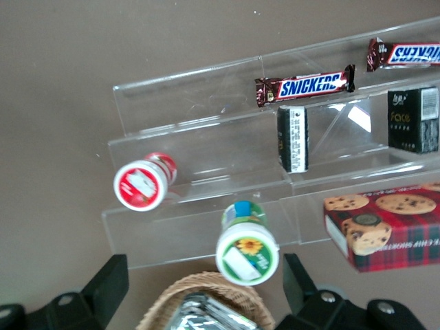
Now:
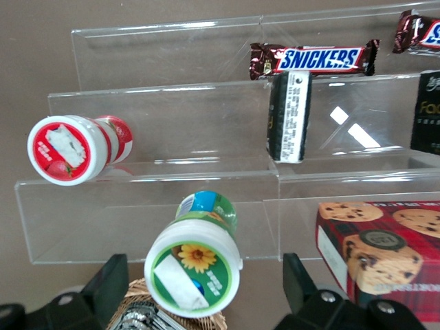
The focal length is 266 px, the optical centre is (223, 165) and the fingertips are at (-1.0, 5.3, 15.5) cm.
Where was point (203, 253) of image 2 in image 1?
[253, 243]
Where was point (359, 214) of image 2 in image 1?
[352, 203]
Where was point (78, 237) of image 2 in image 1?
[149, 246]
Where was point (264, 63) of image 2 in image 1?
[267, 93]
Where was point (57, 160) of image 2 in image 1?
[136, 194]
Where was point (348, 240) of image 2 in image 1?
[345, 223]
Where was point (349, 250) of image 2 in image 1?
[346, 229]
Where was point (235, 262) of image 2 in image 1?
[274, 246]
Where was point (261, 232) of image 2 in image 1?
[284, 225]
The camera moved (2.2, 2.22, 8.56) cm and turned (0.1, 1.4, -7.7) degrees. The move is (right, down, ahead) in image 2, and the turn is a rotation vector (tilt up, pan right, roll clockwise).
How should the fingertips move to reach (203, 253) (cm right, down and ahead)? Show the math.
Match in image 1: (253, 243)
Lens distortion: small
Corrected for the turn = (253, 243) rotated by (-0.1, -1.4, 7.7) degrees = (236, 246)
Parallax in x = 236 − 203 = 33 px
Pixels from centre = 236 − 223 = 13 px
Depth = (focal length × move right − pixels from centre × move ahead) / parallax = (266 × 2.2 − 13 × 8.56) / 33 = (585.2 − 111.28) / 33 = 473.92 / 33 = 14.4 cm
Right of the camera = (x − centre x) × depth / focal length = (203 − 223) × 14.4 / 266 = -1.1 cm
Down from the camera = (y − centre y) × depth / focal length = (253 − 165) × 14.4 / 266 = 4.8 cm
Offset = (right, down, depth) − fingertips = (-1.1, 4.8, 14.4) − (-1.0, 5.3, 15.5) = (-0.1, -0.5, -1.1) cm
Would the fingertips close on that exact spot? yes
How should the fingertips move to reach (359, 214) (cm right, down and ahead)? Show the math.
Match in image 1: (352, 203)
Lens distortion: small
Corrected for the turn = (352, 203) rotated by (-0.1, -1.4, 7.7) degrees = (338, 219)
Parallax in x = 338 − 359 = -21 px
Pixels from centre = 338 − 223 = 115 px
Depth = (focal length × move right − pixels from centre × move ahead) / parallax = (266 × 2.2 − 115 × 8.56) / (-21) = (585.2 − 984.4) / (-21) = -399.2 / (-21) = 19.0 cm
Right of the camera ≈ 9.9 cm
Down from the camera ≈ 3.5 cm
Offset = (right, down, depth) − fingertips = (9.9, 3.5, 19.0) − (-1.0, 5.3, 15.5) = (10.9, -1.8, 3.5) cm
Would the fingertips close on that exact spot? no
